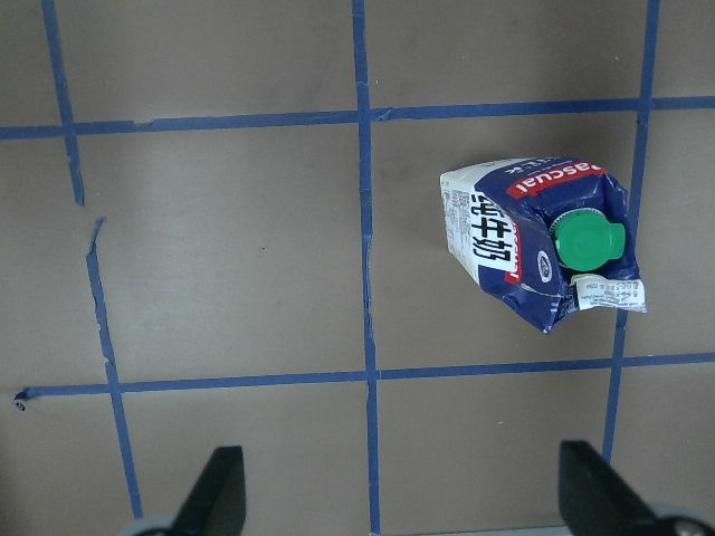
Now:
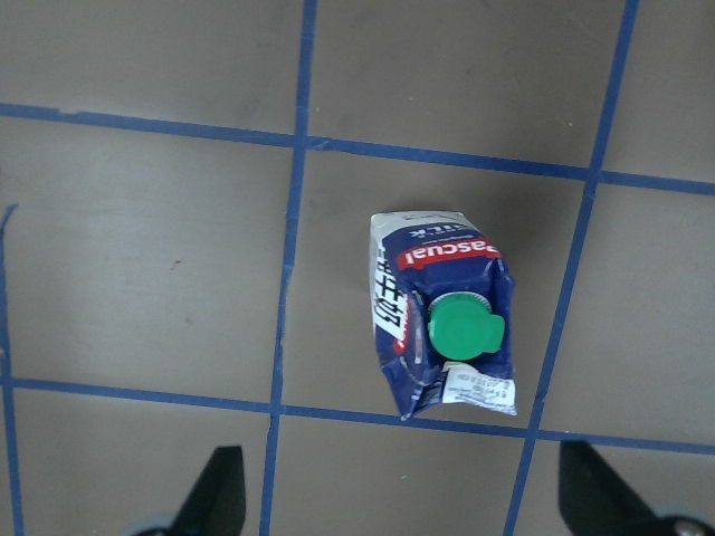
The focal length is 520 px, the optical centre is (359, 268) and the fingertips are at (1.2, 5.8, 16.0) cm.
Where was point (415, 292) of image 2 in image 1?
[537, 214]
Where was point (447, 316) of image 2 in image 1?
[571, 231]
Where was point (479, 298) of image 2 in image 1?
[596, 212]
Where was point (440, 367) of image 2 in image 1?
[568, 282]
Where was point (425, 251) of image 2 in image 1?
[534, 180]
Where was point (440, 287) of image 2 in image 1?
[559, 207]
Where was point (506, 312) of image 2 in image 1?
[625, 219]
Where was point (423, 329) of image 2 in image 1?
[552, 247]
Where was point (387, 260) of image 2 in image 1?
[486, 202]
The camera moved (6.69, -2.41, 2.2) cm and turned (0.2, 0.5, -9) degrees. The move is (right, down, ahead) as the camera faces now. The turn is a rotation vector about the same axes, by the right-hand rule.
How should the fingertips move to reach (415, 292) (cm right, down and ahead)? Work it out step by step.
Same point in image 1: (537, 214)
Lens distortion: small
Corrected for the turn = (537, 214) rotated by (-0.2, -0.5, 9) degrees = (538, 244)
Shift in x = 538 − 415 = 123 px
Pixels from centre = 538 − 359 = 179 px
Depth = (focal length × move right − pixels from centre × move ahead) / shift = (520 × 6.69 − 179 × 2.2) / 123 = (3478.8 − 393.8) / 123 = 3085 / 123 = 25.1 cm
Right of the camera = (x − centre x) × depth / focal length = (415 − 359) × 25.1 / 520 = 2.7 cm
Down from the camera = (y − centre y) × depth / focal length = (292 − 268) × 25.1 / 520 = 1.2 cm
From the fingertips = (right, down, depth) − fingertips = (2.7, 1.2, 25.1) − (1.2, 5.8, 16.0) = (1.5, -4.6, 9.1) cm
Between the fingers? no
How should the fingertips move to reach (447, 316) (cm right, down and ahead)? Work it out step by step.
Same point in image 1: (571, 231)
Lens distortion: small
Corrected for the turn = (571, 231) rotated by (-0.2, -0.5, 9) degrees = (569, 266)
Shift in x = 569 − 447 = 122 px
Pixels from centre = 569 − 359 = 210 px
Depth = (focal length × move right − pixels from centre × move ahead) / shift = (520 × 6.69 − 210 × 2.2) / 122 = (3478.8 − 462) / 122 = 3016.8 / 122 = 24.7 cm
Right of the camera = (x − centre x) × depth / focal length = (447 − 359) × 24.7 / 520 = 4.2 cm
Down from the camera = (y − centre y) × depth / focal length = (316 − 268) × 24.7 / 520 = 2.3 cm
From the fingertips = (right, down, depth) − fingertips = (4.2, 2.3, 24.7) − (1.2, 5.8, 16.0) = (3.0, -3.5, 8.7) cm
Between the fingers? no
